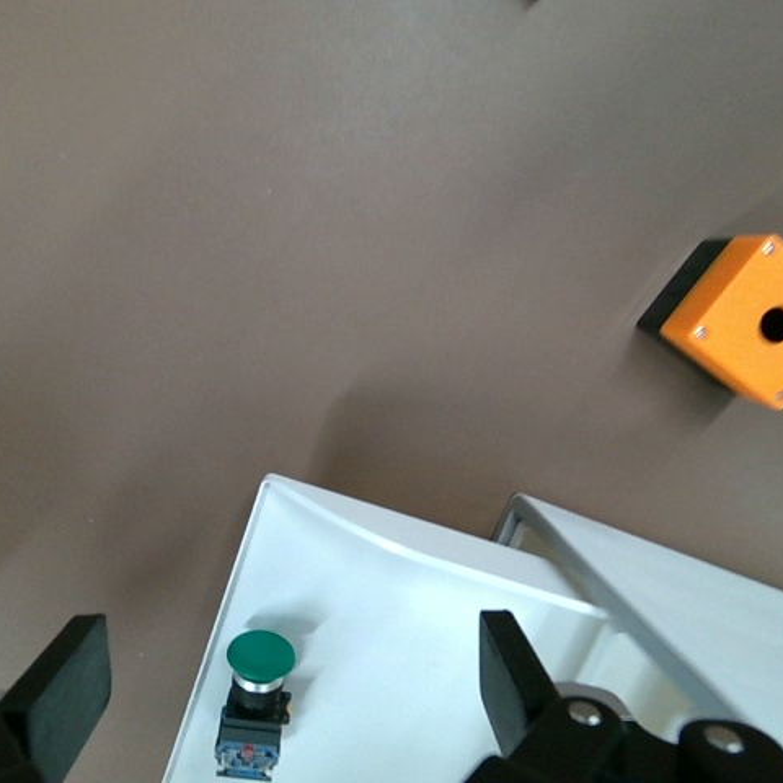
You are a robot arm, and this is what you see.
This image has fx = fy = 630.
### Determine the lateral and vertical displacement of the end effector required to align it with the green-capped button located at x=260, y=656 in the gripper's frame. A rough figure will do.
29 mm to the left; 106 mm down

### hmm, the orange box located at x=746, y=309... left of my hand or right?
right

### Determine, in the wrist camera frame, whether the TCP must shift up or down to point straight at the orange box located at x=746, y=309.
up

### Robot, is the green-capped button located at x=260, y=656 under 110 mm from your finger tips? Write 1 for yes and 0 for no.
0

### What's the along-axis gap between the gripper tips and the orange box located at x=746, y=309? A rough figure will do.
202 mm

